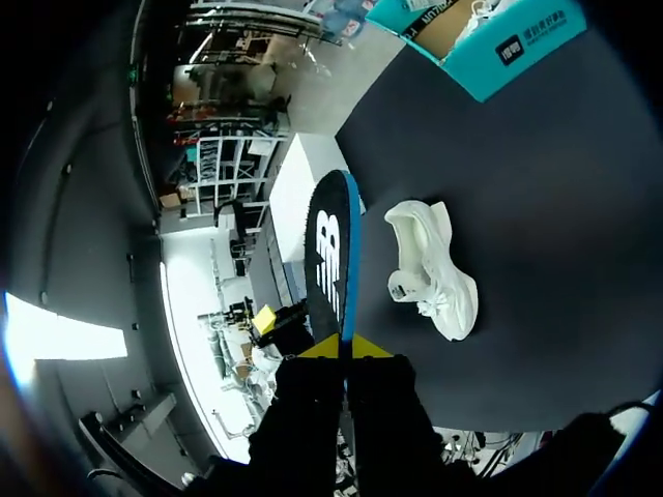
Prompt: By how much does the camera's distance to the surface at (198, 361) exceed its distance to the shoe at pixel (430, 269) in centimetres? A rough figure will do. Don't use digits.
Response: three hundred four centimetres

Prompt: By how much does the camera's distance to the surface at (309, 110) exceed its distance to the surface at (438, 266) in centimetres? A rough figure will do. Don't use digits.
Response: two hundred three centimetres

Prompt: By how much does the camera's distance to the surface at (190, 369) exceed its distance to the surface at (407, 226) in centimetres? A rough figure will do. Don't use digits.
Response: two hundred eighty centimetres

